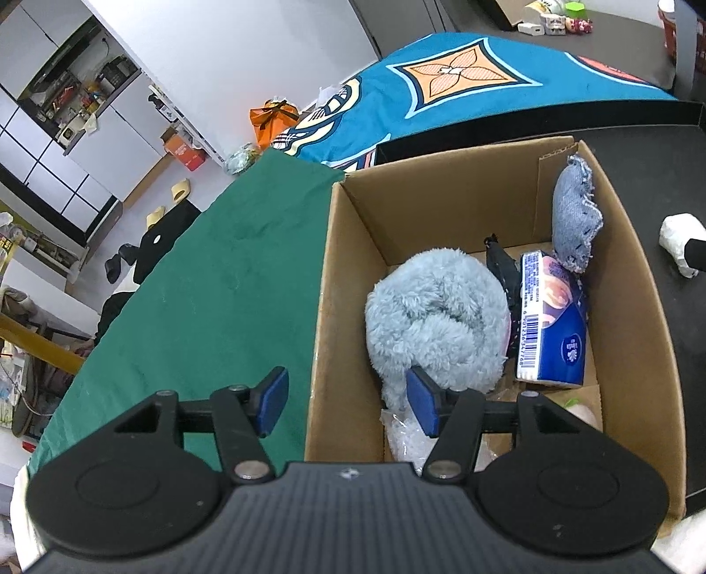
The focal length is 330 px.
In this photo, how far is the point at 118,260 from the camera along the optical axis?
1626 millimetres

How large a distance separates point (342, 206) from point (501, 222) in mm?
107

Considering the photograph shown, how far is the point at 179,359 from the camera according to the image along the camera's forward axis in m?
0.348

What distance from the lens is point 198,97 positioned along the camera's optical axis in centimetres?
106.8

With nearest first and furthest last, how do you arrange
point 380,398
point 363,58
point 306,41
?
point 380,398 < point 306,41 < point 363,58

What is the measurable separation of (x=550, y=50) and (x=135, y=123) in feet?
7.996

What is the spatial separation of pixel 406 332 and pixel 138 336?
1.395ft

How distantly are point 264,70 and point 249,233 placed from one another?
1.164 meters

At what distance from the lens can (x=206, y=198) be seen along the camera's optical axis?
4.802 ft

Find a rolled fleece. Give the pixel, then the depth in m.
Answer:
(436, 318), 0.155 m

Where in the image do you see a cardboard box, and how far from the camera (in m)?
(617, 336), 0.123 m

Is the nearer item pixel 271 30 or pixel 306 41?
pixel 271 30

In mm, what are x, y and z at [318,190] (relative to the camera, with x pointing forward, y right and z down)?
(369, -34, -122)

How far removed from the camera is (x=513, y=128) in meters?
0.259

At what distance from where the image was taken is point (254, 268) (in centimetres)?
35.7

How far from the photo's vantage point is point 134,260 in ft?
5.092

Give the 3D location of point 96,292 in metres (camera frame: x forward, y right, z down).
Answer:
(1.732, -1.680, -0.014)

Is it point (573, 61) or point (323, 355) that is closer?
point (323, 355)

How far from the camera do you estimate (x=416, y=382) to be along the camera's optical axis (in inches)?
4.67
